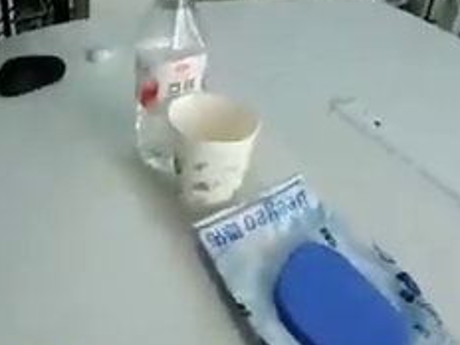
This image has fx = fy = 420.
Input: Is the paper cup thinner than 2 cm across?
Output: No.
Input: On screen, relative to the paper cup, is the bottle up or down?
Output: up
